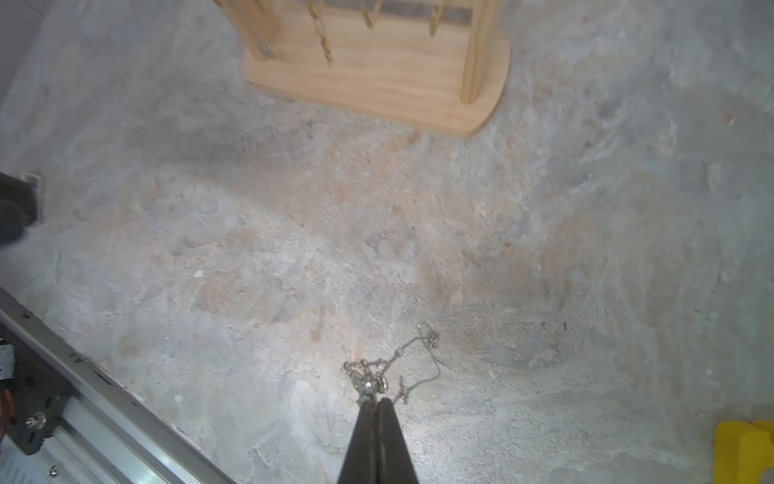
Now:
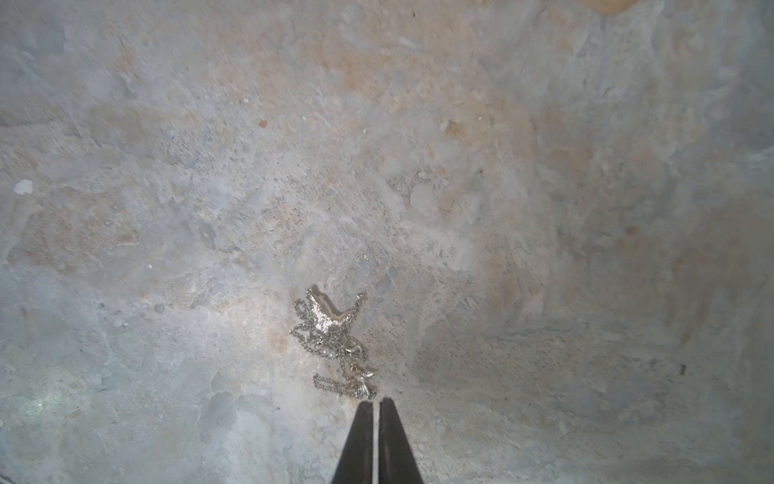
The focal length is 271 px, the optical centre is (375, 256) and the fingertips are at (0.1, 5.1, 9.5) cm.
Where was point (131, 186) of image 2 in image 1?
[244, 265]
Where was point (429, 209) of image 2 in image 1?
[388, 252]
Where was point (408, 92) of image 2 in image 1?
[370, 197]
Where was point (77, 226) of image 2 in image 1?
[220, 288]
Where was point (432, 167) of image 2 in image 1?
[387, 230]
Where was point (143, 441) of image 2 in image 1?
[248, 403]
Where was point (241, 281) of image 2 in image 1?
[296, 305]
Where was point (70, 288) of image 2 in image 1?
[215, 320]
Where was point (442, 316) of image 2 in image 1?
[404, 310]
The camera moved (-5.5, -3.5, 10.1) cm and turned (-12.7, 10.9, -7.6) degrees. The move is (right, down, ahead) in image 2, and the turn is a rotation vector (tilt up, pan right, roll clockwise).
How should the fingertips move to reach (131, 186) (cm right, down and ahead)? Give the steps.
Match in image 1: (244, 265)
Lens distortion: small
Without the rotation = (244, 265) rotated by (12.7, -10.9, 7.6) degrees = (172, 177)
Shift in x = 172 − 131 = 41 px
Pixels from centre = 172 − 375 = -203 px
Depth = (focal length × move right − pixels from centre × move ahead) / shift = (271 × (-5.5) − (-203) × 10.1) / 41 = (-1490.5 − (-2050.3)) / 41 = 559.8 / 41 = 13.7 cm
Right of the camera ≈ -12.3 cm
Down from the camera ≈ -3.3 cm
Offset = (right, down, depth) − fingertips = (-12.3, -3.3, 13.7) − (0.1, 5.1, 9.5) = (-12.4, -8.4, 4.2) cm
Between the fingers? no
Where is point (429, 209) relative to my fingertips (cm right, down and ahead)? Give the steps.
Match in image 1: (388, 252)
Lens distortion: small
Without the rotation = (388, 252) rotated by (12.7, -10.9, 7.6) degrees = (340, 189)
Shift in x = 340 − 429 = -89 px
Pixels from centre = 340 − 375 = -35 px
Depth = (focal length × move right − pixels from centre × move ahead) / shift = (271 × (-5.5) − (-35) × 10.1) / (-89) = (-1490.5 − (-353.5)) / (-89) = -1137 / (-89) = 12.8 cm
Right of the camera = (x − centre x) × depth / focal length = (429 − 375) × 12.8 / 271 = 2.6 cm
Down from the camera = (y − centre y) × depth / focal length = (209 − 256) × 12.8 / 271 = -2.2 cm
Offset = (right, down, depth) − fingertips = (2.6, -2.2, 12.8) − (0.1, 5.1, 9.5) = (2.5, -7.3, 3.3) cm
Between the fingers? no
